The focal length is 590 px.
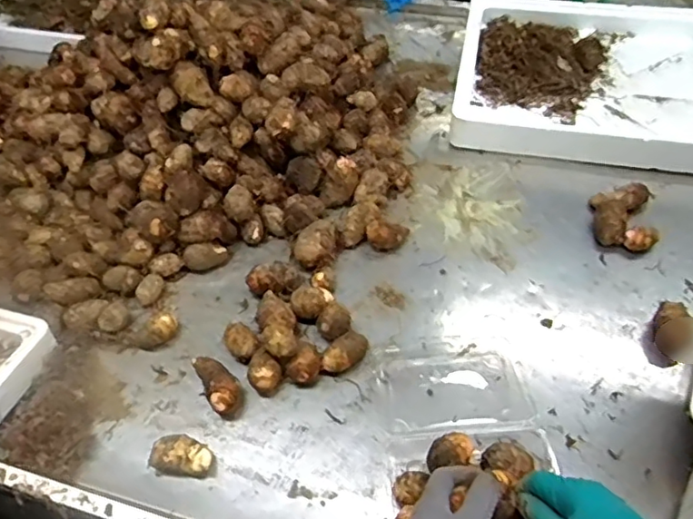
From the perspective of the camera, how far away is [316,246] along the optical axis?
80.7cm

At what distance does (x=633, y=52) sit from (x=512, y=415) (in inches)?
28.83

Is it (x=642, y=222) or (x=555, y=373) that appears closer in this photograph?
(x=555, y=373)

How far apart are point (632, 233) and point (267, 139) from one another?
53.1 centimetres

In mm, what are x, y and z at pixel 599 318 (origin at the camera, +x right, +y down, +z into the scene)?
(330, 76, 767)

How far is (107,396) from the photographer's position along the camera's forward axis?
72.6 centimetres

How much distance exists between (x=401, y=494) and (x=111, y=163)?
0.61 meters

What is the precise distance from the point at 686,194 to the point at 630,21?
1.212 feet

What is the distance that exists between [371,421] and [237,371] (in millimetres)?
178

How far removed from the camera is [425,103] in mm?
1085

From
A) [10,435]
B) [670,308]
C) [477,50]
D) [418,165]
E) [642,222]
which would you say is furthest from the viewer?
[477,50]

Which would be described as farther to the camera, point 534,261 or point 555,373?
point 534,261

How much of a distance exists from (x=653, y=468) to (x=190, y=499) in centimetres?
50.6

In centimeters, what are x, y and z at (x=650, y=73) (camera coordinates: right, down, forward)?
(52.5, -32.1, 101.6)

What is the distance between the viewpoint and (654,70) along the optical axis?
3.358ft

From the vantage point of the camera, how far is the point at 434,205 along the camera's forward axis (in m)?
0.91

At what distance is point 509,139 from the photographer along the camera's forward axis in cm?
94.3

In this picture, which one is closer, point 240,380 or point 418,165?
point 240,380

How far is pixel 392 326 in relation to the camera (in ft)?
2.54

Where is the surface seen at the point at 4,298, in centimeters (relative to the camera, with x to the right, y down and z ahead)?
(-47.4, 5.4, 81.8)

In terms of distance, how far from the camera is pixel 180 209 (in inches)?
32.77

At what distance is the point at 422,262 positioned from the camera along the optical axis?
33.16 inches

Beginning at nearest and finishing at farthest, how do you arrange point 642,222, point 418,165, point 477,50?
1. point 642,222
2. point 418,165
3. point 477,50
